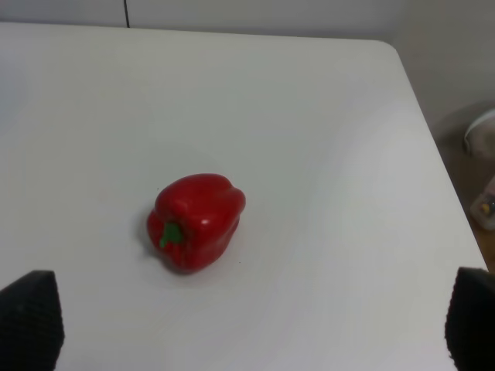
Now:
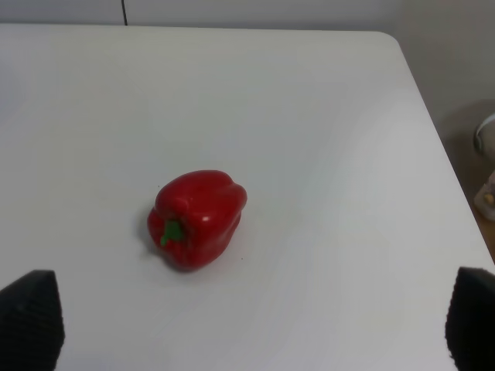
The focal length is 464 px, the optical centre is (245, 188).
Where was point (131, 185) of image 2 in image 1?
[130, 187]
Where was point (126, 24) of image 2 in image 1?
[128, 26]
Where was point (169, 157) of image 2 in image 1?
[169, 159]
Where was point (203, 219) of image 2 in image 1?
[202, 222]
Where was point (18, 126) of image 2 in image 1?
[19, 127]
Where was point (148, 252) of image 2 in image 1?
[147, 254]
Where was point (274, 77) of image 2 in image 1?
[274, 82]
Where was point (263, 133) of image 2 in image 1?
[262, 137]
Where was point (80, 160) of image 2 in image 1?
[80, 161]
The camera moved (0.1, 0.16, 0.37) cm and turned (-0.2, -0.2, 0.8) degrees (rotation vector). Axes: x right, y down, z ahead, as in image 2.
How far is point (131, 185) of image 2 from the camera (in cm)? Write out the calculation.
Same point in image 1: (130, 187)
Lens distortion: small
Corrected for the turn = (130, 187) rotated by (0.2, 0.2, -0.8) degrees = (132, 187)
Disparity in y = 187 - 185 = 2 px, too small to triangulate
Depth by eye ≈ 47.2 cm
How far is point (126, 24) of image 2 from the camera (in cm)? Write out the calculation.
Same point in image 1: (128, 26)
Lens distortion: small
Corrected for the turn = (128, 26) rotated by (0.2, 0.2, -0.8) degrees = (127, 26)
Disparity in y = 26 - 24 = 2 px, too small to triangulate
Depth by eye ≈ 64.9 cm
